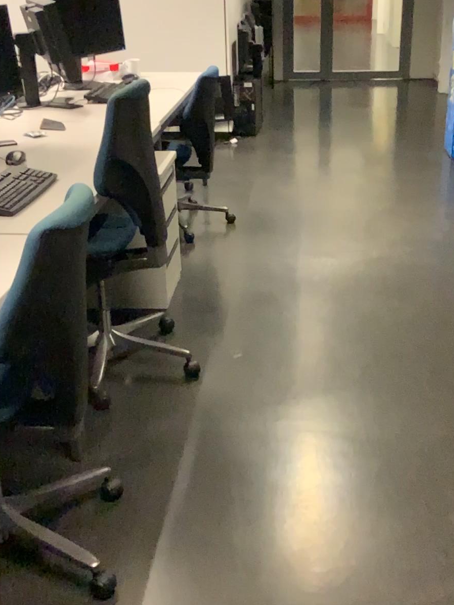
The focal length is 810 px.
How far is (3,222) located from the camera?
240cm

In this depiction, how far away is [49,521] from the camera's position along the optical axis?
2288mm

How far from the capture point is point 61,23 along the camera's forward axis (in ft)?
13.8

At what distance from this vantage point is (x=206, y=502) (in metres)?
2.35

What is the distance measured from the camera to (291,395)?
288 cm

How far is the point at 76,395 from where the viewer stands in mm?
1976

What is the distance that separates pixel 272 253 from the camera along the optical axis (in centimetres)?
418

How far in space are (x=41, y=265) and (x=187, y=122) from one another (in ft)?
9.54

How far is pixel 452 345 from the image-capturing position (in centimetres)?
318

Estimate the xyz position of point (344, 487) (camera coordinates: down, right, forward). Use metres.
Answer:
(0.54, 0.35, 2.38)

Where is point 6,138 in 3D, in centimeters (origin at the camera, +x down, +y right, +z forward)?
(-68, -91, 341)

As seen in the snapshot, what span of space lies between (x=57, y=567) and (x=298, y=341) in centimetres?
147

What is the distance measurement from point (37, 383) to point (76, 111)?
2220mm

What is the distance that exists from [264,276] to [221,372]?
0.94 meters

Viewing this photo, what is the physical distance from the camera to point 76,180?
9.48 ft

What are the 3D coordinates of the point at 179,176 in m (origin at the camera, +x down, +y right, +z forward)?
(-0.69, -0.26, 4.48)
